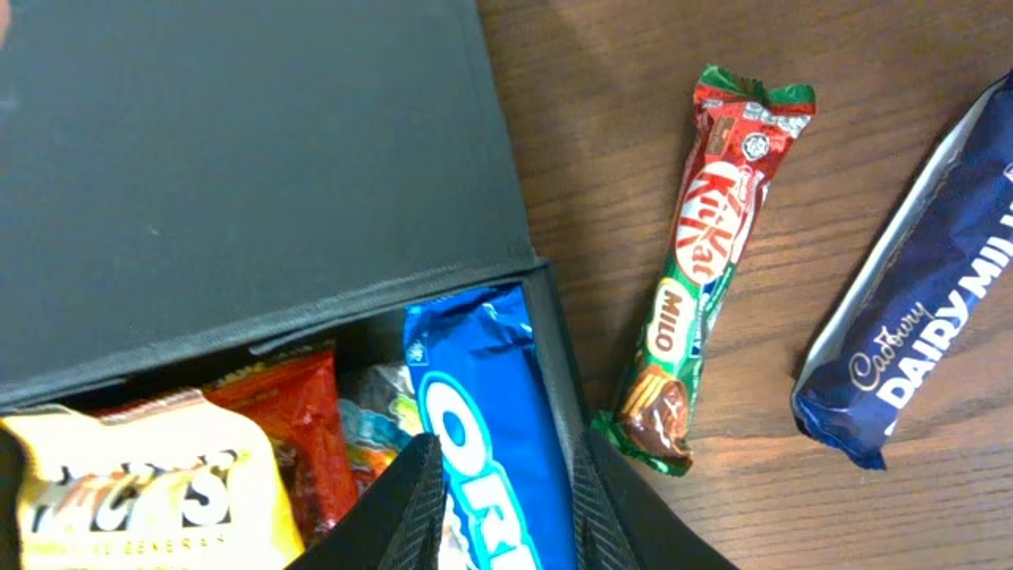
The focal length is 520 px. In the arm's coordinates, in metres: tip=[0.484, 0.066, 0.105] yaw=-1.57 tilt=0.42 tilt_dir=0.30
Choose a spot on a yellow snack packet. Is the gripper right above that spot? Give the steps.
Yellow snack packet: at (152, 491)
Going straight down, the gripper lands at: (524, 401)
Error right in the image ≈ -0.106 m
Error up in the image ≈ -0.028 m
Image right, in the arm's axes = (cos(yaw), sin(yaw)) = (cos(-1.57), sin(-1.57)) = (0.001, -1.000)
Image up, in the arm's axes = (-sin(yaw), cos(yaw)) = (1.000, 0.001)
Move = error right * image right + error up * image up = -0.106 * (0.001, -1.000) + (-0.028) * (1.000, 0.001) = (-0.028, 0.106) m
Target = tip + move = (0.484, 0.066) + (-0.028, 0.106) = (0.456, 0.172) m
Distance to move = sqrt((-0.028)^2 + 0.106^2) = 0.110 m
Lined up (within 0.02 m)? 0.110 >= 0.02, so no
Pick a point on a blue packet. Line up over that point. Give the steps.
Blue packet: at (940, 254)
Going straight down, the gripper lands at: (524, 401)
Error right in the image ≈ 0.130 m
Error up in the image ≈ 0.044 m
Image right, in the arm's axes = (cos(yaw), sin(yaw)) = (cos(-1.57), sin(-1.57)) = (0.001, -1.000)
Image up, in the arm's axes = (-sin(yaw), cos(yaw)) = (1.000, 0.001)
Move = error right * image right + error up * image up = 0.130 * (0.001, -1.000) + 0.044 * (1.000, 0.001) = (0.044, -0.130) m
Target = tip + move = (0.484, 0.066) + (0.044, -0.130) = (0.528, -0.064) m
Distance to move = sqrt(0.044^2 + (-0.130)^2) = 0.137 m
Lined up before the move (within 0.02 m)? 0.137 >= 0.02, so no
